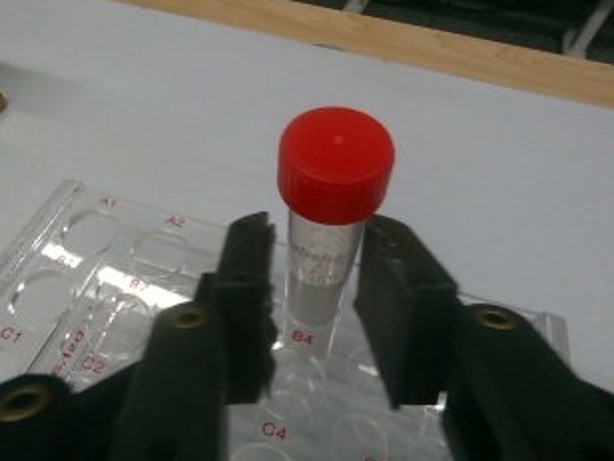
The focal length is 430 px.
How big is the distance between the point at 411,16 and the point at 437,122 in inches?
60.85

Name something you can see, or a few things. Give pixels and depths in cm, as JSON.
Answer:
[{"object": "red-capped tube", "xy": [331, 218], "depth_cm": 6.5}, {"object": "plate", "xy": [40, 278], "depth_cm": 11.8}]

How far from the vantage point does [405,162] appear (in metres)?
0.26

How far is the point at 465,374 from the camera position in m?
0.07

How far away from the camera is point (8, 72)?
0.28 m

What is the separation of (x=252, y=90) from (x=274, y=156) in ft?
0.21

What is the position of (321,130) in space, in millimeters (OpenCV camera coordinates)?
(2, -15, 65)

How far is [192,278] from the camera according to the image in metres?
0.12

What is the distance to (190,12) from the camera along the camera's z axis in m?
0.38

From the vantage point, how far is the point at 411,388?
0.263 ft

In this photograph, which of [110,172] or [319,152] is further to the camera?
[110,172]

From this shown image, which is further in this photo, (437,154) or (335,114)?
(437,154)

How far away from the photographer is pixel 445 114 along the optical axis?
288 millimetres

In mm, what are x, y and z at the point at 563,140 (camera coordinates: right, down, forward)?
(159, -56, 281)

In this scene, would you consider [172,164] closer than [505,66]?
Yes

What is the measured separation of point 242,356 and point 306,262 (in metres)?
0.02

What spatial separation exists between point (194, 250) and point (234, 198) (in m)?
0.11

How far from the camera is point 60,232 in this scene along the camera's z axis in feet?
0.42
